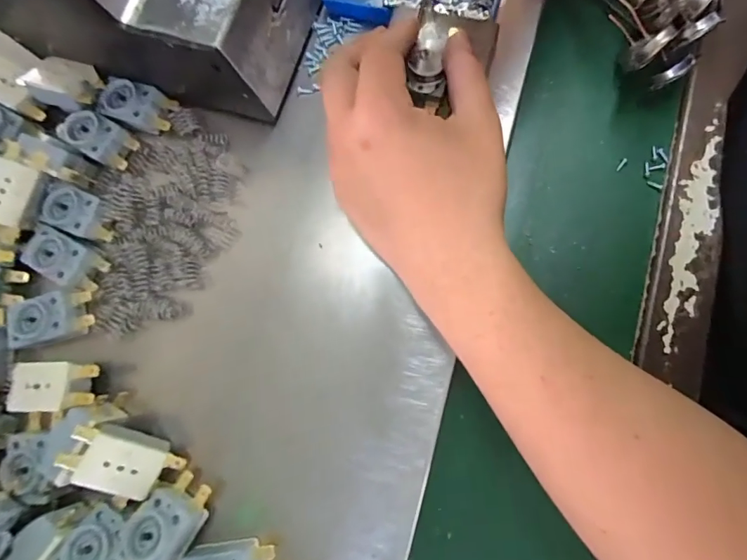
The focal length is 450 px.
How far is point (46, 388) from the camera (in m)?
0.251
